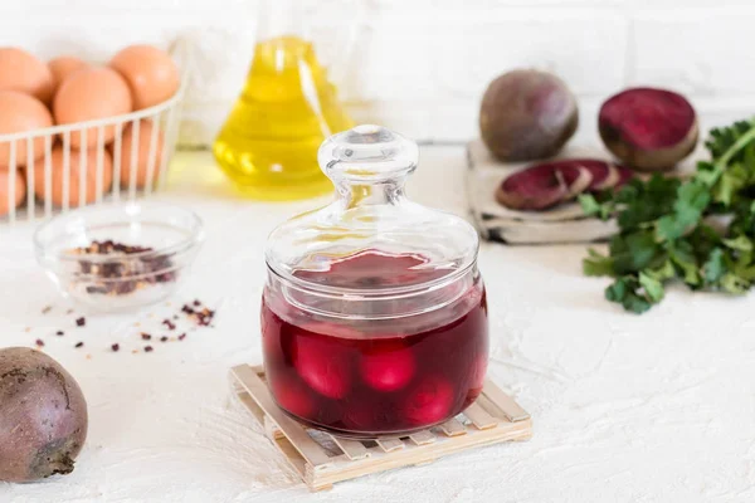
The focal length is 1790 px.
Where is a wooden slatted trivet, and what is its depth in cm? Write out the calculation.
Position in the image: (381, 450)
Edge pixels: (266, 430), (530, 435)
Size in pixels = sqrt((530 - 266)^2 + (435 - 430)^2) = 264 px
Real size: about 12.7 cm
Depth = focal length * real size / size in pixels = 1790 * 12.7 / 264 = 86.1 cm
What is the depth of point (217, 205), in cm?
121.6
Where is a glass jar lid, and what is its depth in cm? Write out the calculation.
Position in the image: (371, 223)
Edge pixels: (281, 225), (475, 230)
Size in pixels = sqrt((475 - 281)^2 + (230 - 225)^2) = 194 px
Real size: about 9.3 cm
Depth = focal length * real size / size in pixels = 1790 * 9.3 / 194 = 85.8 cm
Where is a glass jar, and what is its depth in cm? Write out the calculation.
Position in the image: (373, 299)
Edge pixels: (368, 126), (378, 435)
Size in pixels = sqrt((378 - 368)^2 + (435 - 126)^2) = 309 px
Real size: about 14.6 cm
Depth = focal length * real size / size in pixels = 1790 * 14.6 / 309 = 84.6 cm
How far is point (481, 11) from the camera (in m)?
1.291
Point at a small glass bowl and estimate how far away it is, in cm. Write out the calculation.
Position in the image: (118, 253)
Edge pixels: (38, 260), (200, 243)
Size in pixels = sqrt((200 - 38)^2 + (260 - 243)^2) = 163 px
Real size: about 9.5 cm
Depth = focal length * real size / size in pixels = 1790 * 9.5 / 163 = 104.3 cm
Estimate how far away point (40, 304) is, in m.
1.049
